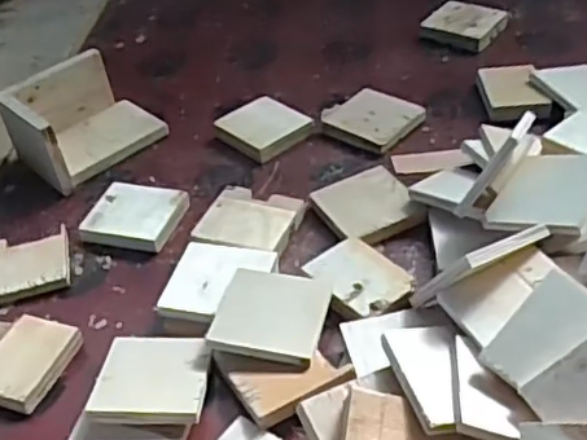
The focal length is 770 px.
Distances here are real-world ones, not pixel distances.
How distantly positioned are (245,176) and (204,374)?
0.285 metres

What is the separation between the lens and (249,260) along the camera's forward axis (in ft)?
2.314

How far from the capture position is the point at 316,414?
548mm

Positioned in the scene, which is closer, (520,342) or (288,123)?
(520,342)

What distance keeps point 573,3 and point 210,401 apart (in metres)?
0.787

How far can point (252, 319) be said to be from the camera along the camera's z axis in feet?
2.106

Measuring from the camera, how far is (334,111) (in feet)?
2.946

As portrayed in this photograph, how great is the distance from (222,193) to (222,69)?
289 millimetres

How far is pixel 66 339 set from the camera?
0.667m

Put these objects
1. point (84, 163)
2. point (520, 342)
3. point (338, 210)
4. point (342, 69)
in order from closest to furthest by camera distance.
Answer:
point (520, 342)
point (338, 210)
point (84, 163)
point (342, 69)

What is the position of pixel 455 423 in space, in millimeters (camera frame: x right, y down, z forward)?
(109, 137, 521)

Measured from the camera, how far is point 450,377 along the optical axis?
54.9cm

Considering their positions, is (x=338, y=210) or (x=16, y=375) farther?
(x=338, y=210)

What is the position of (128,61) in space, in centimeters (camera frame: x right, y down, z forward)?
(-23.1, -22.3, 106.9)

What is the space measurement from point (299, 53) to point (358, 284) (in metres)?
0.465

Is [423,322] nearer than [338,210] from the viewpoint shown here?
Yes

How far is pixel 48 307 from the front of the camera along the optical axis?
28.45 inches

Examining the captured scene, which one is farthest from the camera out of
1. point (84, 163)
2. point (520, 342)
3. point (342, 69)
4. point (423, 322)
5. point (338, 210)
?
point (342, 69)

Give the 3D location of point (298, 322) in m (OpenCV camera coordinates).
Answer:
(0.004, 0.086, 0.638)

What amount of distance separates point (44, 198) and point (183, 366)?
1.083 feet

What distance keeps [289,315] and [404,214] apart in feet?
0.578

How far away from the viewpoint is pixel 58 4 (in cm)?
125.9

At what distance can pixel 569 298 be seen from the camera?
1.799 ft
